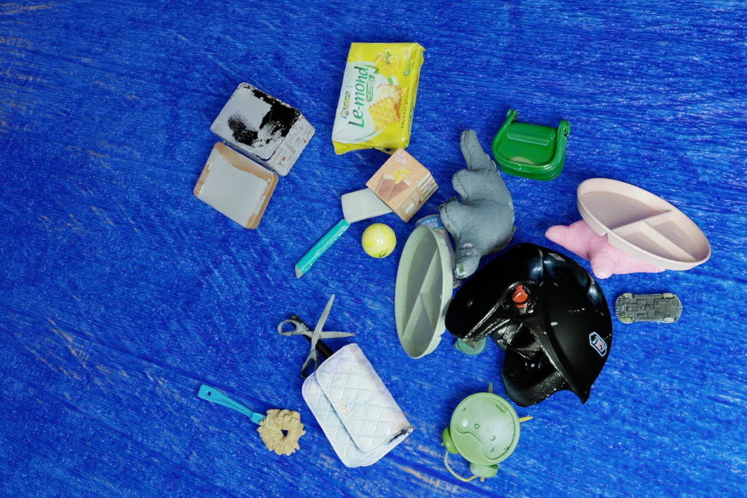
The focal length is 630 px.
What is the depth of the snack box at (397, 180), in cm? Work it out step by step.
Edges: (382, 165), (423, 204)
Actual size ≈ 10.5 cm
Size in the image = sqrt((423 - 382)^2 + (204 - 165)^2) = 57 px
Depth = focal length * actual size / size in the image = 630 * 10.5 / 57 = 116.1 cm
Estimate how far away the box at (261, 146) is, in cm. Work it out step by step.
Edges: (282, 101), (215, 210)
Actual size ≈ 26.6 cm
Size in the image = sqrt((282 - 215)^2 + (210 - 101)^2) = 128 px
Depth = focal length * actual size / size in the image = 630 * 26.6 / 128 = 130.9 cm
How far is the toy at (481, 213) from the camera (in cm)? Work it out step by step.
Edges: (464, 130), (493, 253)
Actual size ≈ 22.1 cm
Size in the image = sqrt((493 - 464)^2 + (253 - 130)^2) = 126 px
Depth = focal length * actual size / size in the image = 630 * 22.1 / 126 = 110.5 cm
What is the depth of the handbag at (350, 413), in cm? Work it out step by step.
Edges: (323, 361), (384, 455)
Actual size ≈ 20.0 cm
Size in the image = sqrt((384 - 323)^2 + (455 - 361)^2) = 112 px
Depth = focal length * actual size / size in the image = 630 * 20.0 / 112 = 112.5 cm
